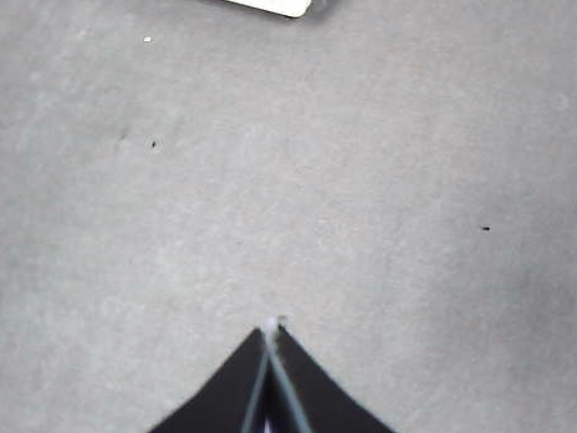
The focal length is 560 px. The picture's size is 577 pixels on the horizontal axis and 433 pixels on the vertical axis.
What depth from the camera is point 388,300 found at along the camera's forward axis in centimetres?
37.4

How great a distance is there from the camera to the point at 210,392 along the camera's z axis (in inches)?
3.72

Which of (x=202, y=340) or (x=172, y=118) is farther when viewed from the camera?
(x=172, y=118)

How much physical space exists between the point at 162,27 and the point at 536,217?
321 millimetres

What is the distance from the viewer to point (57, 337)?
36.5cm

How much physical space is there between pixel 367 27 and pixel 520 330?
25.8 cm

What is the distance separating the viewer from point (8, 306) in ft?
1.22

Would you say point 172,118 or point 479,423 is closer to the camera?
point 479,423

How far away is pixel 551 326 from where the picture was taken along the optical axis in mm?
368

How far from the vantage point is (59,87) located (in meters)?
0.44

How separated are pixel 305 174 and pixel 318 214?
0.107 feet

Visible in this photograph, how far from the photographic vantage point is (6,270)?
38.2 centimetres

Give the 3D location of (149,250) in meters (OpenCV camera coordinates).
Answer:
(-0.097, 0.024, 0.388)

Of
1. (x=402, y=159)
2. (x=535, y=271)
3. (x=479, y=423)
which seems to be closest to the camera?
(x=479, y=423)

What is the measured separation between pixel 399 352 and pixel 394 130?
0.541 feet

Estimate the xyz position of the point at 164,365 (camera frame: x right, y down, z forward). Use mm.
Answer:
(-80, 96, 359)

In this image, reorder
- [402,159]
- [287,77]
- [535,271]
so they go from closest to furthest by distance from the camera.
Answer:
1. [535,271]
2. [402,159]
3. [287,77]

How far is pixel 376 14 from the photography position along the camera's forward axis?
46.3cm

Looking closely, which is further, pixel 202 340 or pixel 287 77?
pixel 287 77

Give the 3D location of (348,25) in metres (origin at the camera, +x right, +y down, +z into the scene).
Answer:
(0.049, -0.154, 0.460)

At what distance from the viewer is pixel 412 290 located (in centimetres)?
37.7

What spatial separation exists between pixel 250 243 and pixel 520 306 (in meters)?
0.18

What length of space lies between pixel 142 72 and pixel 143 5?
0.07 meters
